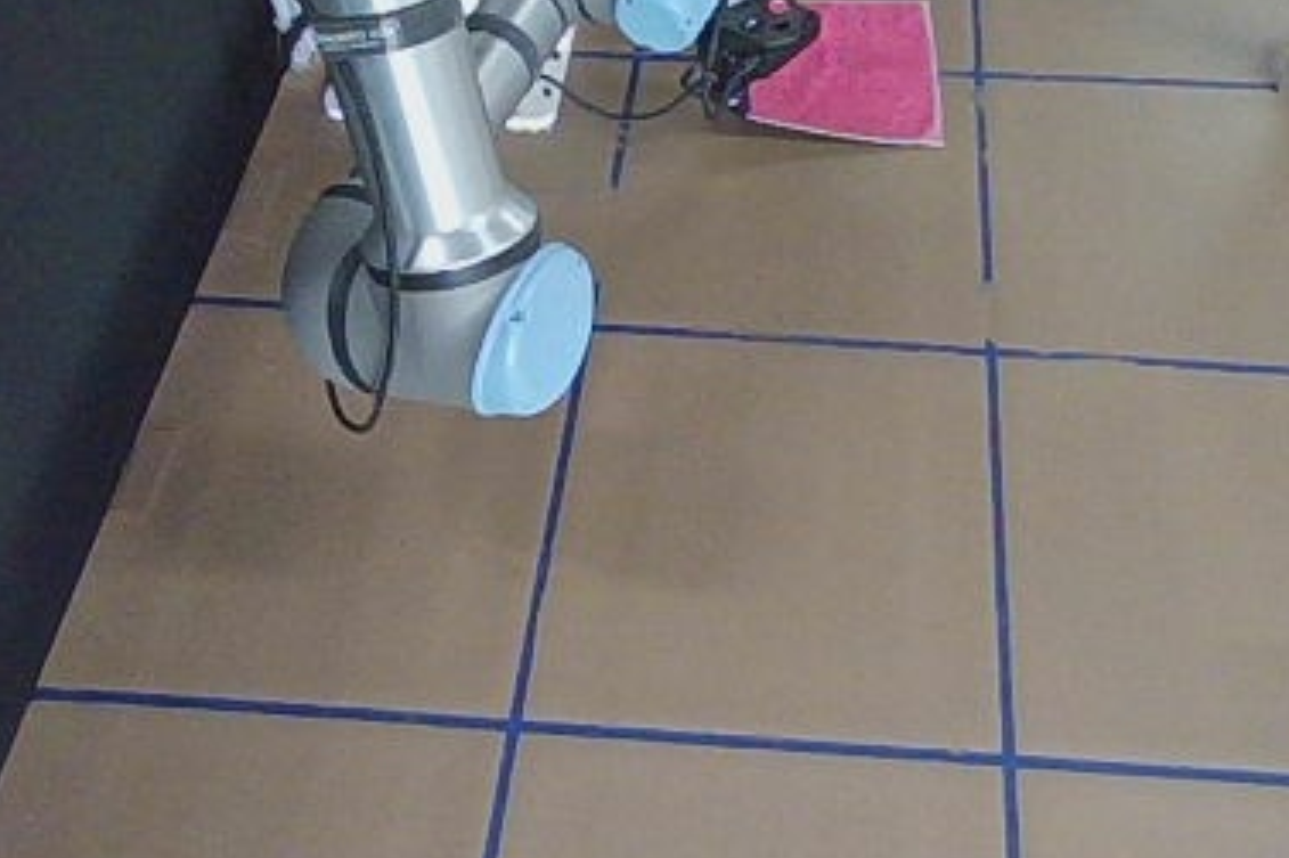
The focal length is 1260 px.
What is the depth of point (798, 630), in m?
1.067
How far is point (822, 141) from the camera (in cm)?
140.0
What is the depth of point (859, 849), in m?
0.965
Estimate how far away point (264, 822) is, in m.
0.979
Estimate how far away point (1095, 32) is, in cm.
150.7
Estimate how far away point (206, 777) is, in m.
0.999
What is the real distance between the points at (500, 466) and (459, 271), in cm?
40.9
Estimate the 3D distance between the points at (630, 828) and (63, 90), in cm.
83.4
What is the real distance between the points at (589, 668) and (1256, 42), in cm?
107.0
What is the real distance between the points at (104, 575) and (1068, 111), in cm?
109.1
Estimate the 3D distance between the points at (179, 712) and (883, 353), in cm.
69.4
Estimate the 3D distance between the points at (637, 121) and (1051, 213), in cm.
46.6
